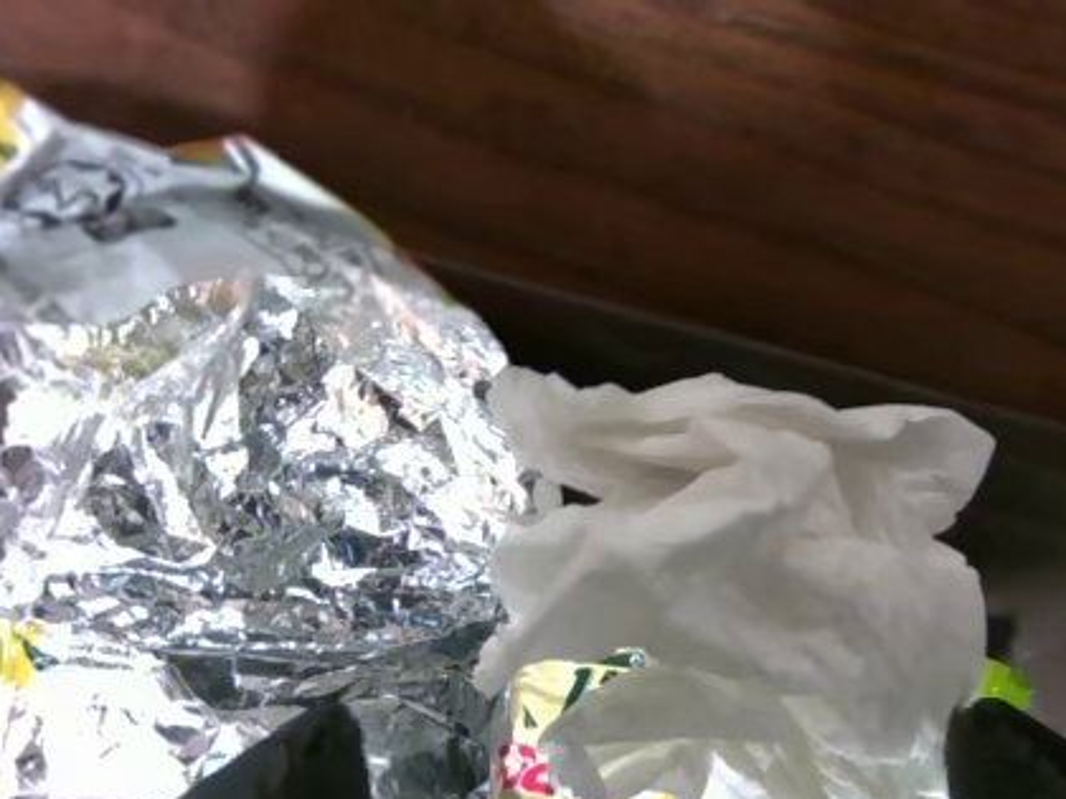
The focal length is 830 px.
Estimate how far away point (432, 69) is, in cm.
10.8
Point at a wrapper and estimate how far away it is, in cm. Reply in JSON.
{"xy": [247, 500], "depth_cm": 9.2}
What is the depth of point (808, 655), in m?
0.086
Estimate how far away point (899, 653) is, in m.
0.088
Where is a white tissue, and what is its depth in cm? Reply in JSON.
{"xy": [755, 564], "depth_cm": 8.3}
